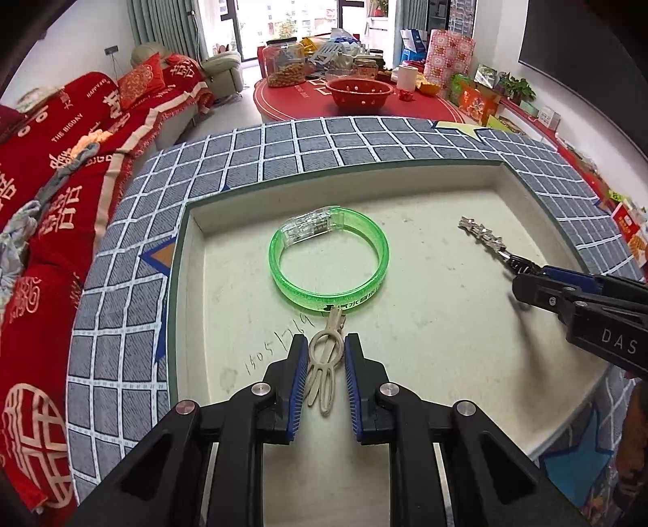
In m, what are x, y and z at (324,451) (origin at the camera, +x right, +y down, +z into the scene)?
(-0.001, 0.088, 0.104)

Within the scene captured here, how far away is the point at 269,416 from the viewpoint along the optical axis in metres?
0.068

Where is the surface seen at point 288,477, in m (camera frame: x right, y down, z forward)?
(-0.019, 0.102, 0.097)

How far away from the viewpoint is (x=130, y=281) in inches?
6.49

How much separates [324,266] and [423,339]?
76mm

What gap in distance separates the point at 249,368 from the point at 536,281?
185 mm

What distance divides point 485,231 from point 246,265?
182 millimetres

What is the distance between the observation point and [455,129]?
0.949ft

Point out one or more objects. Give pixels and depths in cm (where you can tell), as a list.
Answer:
- green translucent bangle (329, 260)
- shallow cream tray (405, 195): 19.4 cm
- beige hair clip (324, 369): 12.3 cm

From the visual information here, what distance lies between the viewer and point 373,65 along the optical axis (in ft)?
2.292

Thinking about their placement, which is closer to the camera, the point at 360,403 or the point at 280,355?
the point at 360,403

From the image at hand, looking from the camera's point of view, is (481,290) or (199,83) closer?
(481,290)

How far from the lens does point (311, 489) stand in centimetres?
9.3

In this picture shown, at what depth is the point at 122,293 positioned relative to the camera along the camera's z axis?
159mm

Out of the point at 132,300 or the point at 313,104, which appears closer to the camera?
the point at 132,300

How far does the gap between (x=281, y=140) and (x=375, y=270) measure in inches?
8.34

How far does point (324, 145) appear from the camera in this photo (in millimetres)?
249

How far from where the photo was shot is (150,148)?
2.700 feet
